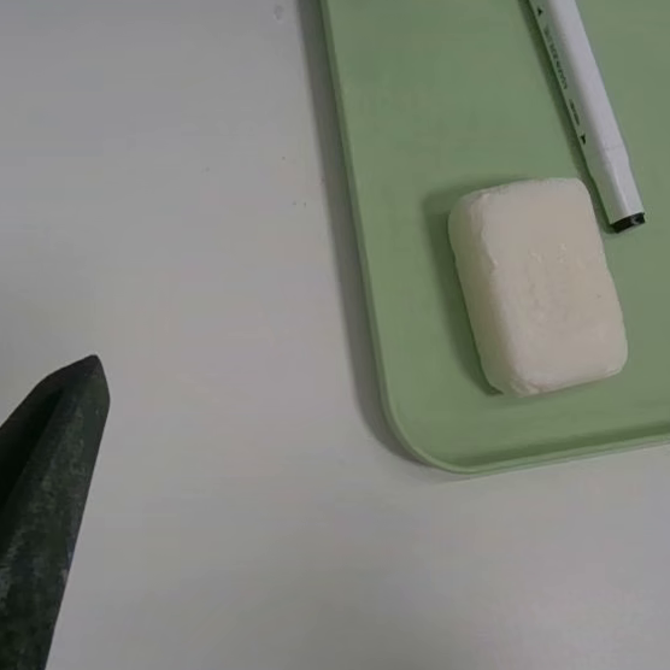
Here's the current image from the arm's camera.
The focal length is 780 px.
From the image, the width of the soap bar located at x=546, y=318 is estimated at sixty-two millimetres.
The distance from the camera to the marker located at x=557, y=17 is three hundred forty-seven millimetres.
